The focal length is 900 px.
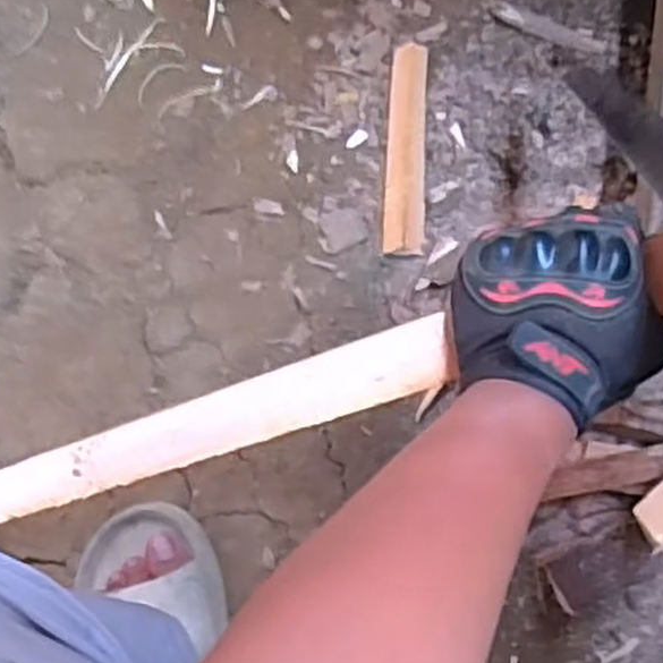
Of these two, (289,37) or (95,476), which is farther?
(289,37)

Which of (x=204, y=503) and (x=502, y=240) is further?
(x=204, y=503)

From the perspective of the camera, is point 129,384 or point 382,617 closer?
point 382,617

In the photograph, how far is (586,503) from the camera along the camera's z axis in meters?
0.715

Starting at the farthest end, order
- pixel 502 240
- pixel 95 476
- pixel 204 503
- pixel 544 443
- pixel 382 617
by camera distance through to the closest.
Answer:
1. pixel 204 503
2. pixel 95 476
3. pixel 502 240
4. pixel 544 443
5. pixel 382 617

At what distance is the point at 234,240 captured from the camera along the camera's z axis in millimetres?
780

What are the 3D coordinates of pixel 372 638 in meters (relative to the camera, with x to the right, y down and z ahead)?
(0.014, 0.105, 0.298)

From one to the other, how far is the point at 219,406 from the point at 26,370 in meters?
0.294

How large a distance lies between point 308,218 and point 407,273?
0.317 feet

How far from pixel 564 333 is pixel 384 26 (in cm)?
44.8

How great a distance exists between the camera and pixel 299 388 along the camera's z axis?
52.3 cm

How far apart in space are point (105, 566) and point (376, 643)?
456 millimetres

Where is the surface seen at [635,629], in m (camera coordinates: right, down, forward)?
(0.242, 0.237, 0.691)

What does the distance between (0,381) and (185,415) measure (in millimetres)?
309

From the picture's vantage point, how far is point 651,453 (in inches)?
26.96

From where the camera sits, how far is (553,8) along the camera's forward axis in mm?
813

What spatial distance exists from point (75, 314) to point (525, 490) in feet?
1.618

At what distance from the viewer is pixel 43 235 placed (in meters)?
0.797

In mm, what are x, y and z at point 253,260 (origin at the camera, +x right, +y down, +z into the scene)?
(-66, -59, 777)

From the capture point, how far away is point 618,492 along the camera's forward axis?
2.255 feet

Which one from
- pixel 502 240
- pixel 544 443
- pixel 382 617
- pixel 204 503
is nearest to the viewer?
pixel 382 617

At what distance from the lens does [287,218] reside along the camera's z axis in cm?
78.2

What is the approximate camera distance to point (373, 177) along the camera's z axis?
2.576ft
